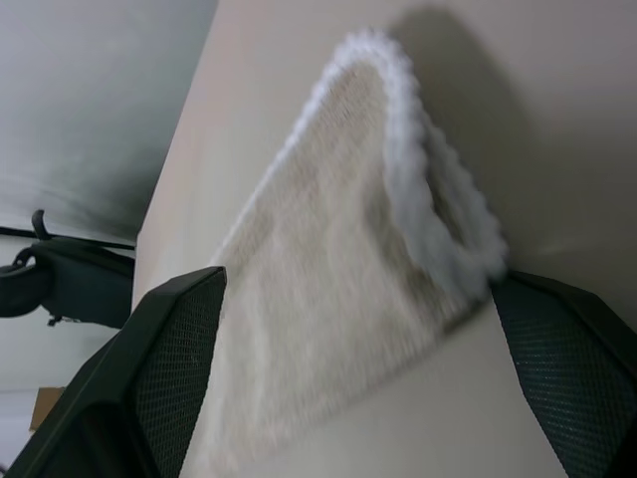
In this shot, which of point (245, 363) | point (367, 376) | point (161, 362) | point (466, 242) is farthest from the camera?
point (245, 363)

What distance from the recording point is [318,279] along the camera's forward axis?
16.6cm

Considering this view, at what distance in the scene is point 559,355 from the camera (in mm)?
71

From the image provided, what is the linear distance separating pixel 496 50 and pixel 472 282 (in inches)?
2.56

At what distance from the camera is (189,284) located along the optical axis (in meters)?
0.081

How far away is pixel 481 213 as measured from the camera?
94 mm

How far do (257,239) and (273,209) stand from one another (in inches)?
0.93

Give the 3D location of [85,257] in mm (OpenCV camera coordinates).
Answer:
(-513, 40, 881)

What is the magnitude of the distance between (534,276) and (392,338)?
1.79 inches

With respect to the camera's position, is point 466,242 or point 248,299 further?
point 248,299

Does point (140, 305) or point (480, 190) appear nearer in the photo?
point (140, 305)

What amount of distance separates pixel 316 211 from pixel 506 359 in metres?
0.103

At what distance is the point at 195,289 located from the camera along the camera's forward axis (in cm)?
8.0

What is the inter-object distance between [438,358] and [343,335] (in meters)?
0.048

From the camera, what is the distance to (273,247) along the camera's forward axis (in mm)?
208

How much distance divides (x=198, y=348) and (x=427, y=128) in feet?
0.265

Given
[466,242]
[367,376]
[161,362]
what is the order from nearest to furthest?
[161,362], [466,242], [367,376]

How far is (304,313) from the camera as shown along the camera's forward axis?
0.173 metres

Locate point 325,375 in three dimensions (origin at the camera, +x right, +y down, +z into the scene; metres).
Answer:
(0.005, 0.052, 0.151)

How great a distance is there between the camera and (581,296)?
0.071 metres

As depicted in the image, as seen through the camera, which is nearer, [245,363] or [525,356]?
[525,356]

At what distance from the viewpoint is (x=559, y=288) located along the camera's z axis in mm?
74

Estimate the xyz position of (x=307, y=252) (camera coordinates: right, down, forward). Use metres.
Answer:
(-0.003, 0.006, 0.176)
